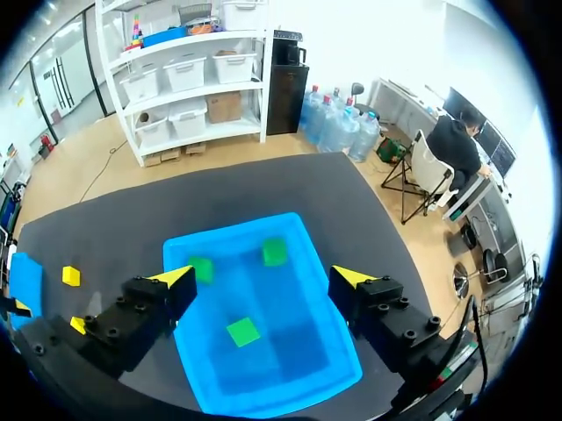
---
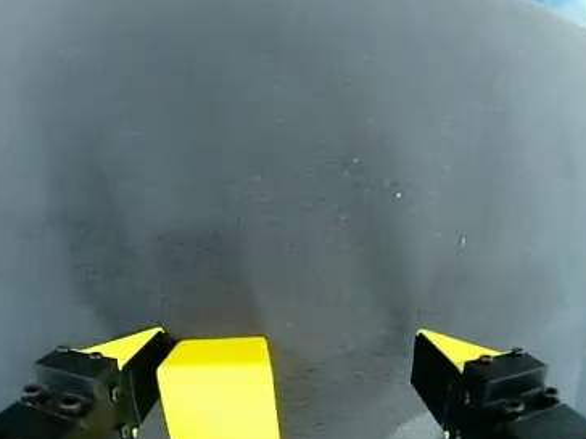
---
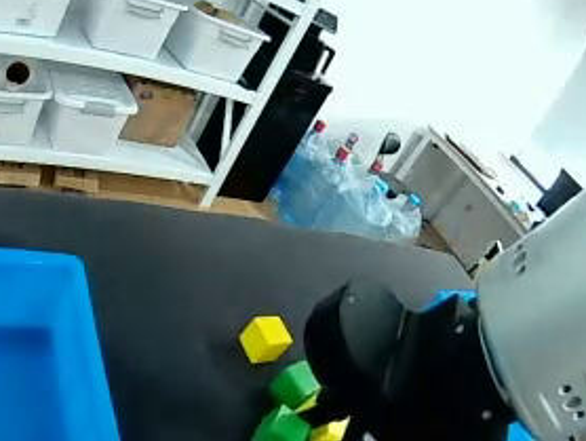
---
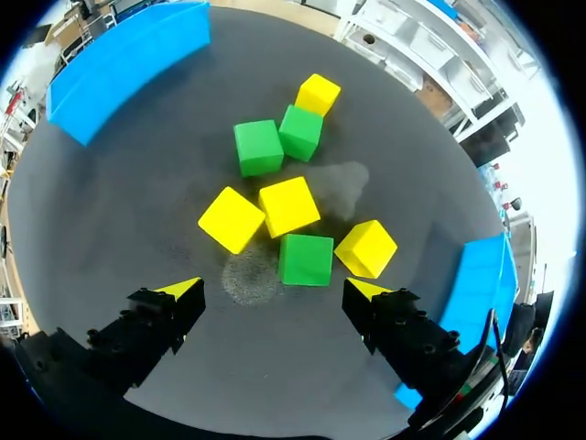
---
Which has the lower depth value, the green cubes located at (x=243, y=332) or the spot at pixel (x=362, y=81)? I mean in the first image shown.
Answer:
It's the green cubes located at (x=243, y=332).
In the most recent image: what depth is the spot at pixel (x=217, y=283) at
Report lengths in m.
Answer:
It's 0.13 m away.
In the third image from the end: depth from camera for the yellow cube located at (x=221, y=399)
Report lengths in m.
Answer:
The yellow cube located at (x=221, y=399) sits about 0.08 m away.
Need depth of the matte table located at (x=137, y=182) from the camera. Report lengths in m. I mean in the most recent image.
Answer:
Around 0.13 m.
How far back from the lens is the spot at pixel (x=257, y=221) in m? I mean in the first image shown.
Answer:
I'd estimate 0.22 m.
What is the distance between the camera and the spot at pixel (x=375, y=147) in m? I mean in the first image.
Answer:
Close to 1.65 m.
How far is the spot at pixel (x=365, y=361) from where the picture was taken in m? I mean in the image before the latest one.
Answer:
Close to 0.21 m.
